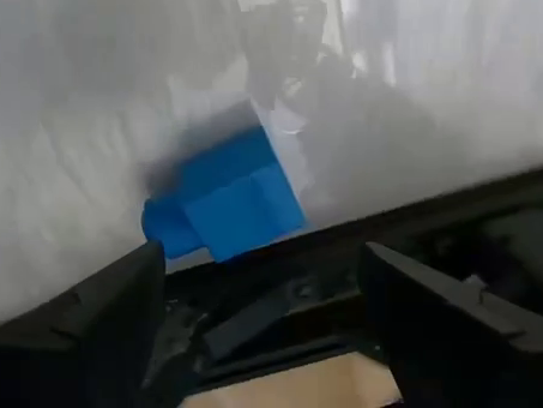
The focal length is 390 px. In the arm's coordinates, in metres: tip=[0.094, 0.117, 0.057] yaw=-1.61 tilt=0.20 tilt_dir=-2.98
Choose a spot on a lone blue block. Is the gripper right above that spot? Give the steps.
Lone blue block: at (225, 201)
Spot straight below the gripper: (258, 200)
Gap right in the image ≈ -0.011 m
Gap up in the image ≈ 0.000 m
Image right, in the arm's axes = (cos(yaw), sin(yaw)) = (cos(-1.61), sin(-1.61)) = (-0.039, -0.999)
Image up, in the arm's axes = (-sin(yaw), cos(yaw)) = (0.999, -0.039)
Move = gap right × image right + gap up × image up = -0.011 × (-0.039, -0.999) + 0.000 × (0.999, -0.039) = (0.000, 0.011) m
Target = tip + move = (0.094, 0.117) + (0.000, 0.011) = (0.094, 0.128) m
Length of the move = √(0.000² + 0.011²) = 0.011 m
Lined up (within 0.02 m)? 0.011 < 0.02, so yes
